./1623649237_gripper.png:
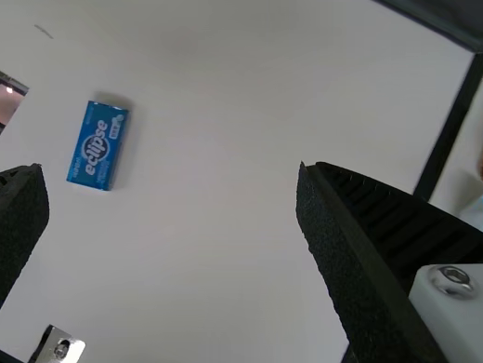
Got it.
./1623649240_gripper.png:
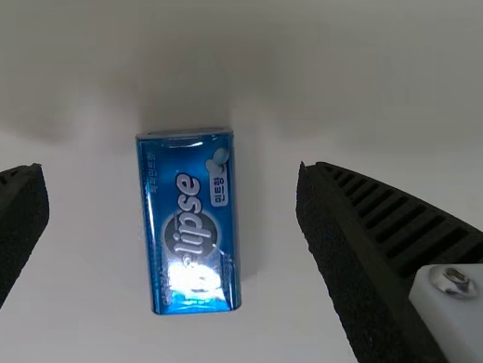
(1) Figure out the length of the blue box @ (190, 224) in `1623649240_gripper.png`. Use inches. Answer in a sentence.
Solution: That's around 3.0 inches.
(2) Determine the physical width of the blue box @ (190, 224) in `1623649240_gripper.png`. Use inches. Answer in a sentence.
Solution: I'd put it at 1.4 inches.
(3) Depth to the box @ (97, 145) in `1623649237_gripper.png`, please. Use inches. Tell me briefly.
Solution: Estimated at 13.1 inches.
